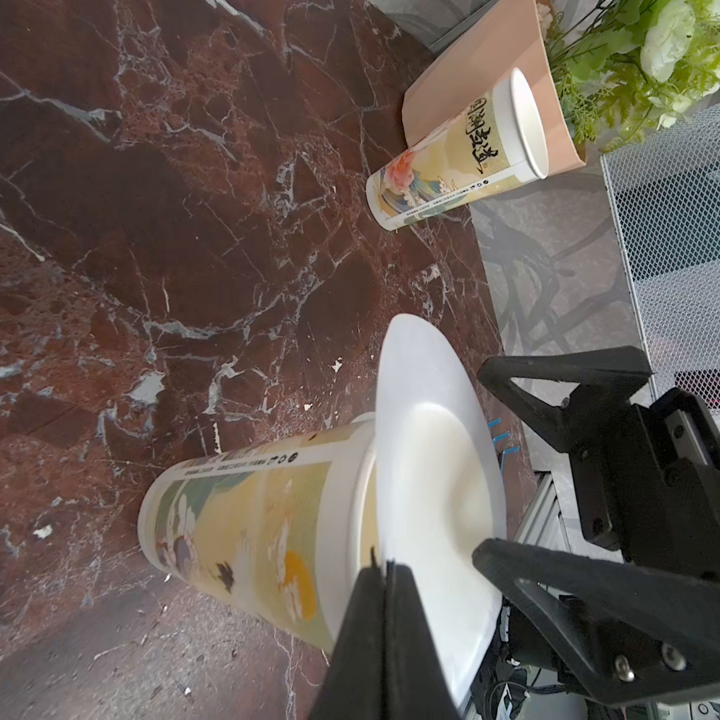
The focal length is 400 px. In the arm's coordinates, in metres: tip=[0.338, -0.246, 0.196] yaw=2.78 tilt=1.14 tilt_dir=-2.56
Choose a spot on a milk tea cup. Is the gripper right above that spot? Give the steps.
Milk tea cup: pixel (248, 530)
Where the gripper would land: (319, 579)
Error right in the image: about 0.008 m, ignoring height (the point only appears left of the landing spot because of the viewpoint)
Error up in the image: about 0.010 m
Image right, in the arm's axes = (cos(yaw), sin(yaw)) = (cos(2.78), sin(2.78)) = (-0.935, 0.354)
Image up, in the arm's axes = (-sin(yaw), cos(yaw)) = (-0.354, -0.935)
Move = error right * image right + error up * image up = 0.008 * (-0.935, 0.354) + 0.010 * (-0.354, -0.935) = (-0.011, -0.007) m
New position = tip + move = (0.338, -0.246) + (-0.011, -0.007) = (0.327, -0.253) m
Length of the move = sqrt((-0.011)^2 + (-0.007)^2) = 0.013 m
Lined up (within 0.02 m)? 0.013 < 0.02, so yes
